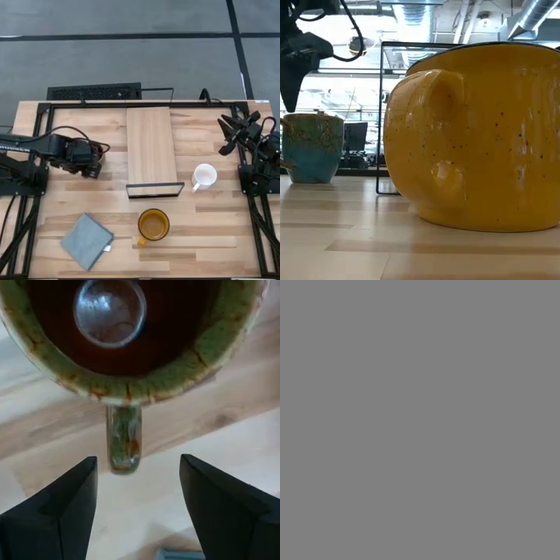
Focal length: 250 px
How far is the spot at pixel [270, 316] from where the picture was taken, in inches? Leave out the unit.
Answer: 8.8
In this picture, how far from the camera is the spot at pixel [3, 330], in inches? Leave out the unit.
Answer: 7.0
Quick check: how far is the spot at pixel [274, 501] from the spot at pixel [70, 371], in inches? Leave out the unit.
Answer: 3.1
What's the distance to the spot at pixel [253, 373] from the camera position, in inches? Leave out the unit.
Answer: 9.2
